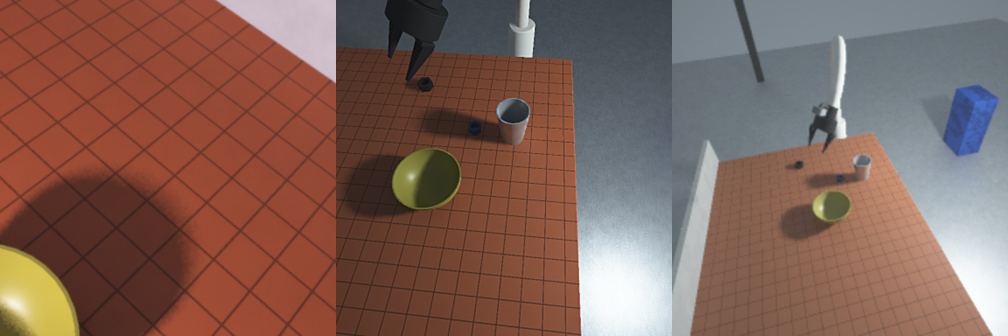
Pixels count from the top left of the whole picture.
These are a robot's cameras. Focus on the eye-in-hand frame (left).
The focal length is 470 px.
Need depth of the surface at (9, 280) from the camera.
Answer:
The camera is 14.4 in from the surface at (9, 280).
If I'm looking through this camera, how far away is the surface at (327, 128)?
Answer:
Roughly 21.7 in from the viewpoint.
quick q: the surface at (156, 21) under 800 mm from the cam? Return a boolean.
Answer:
True
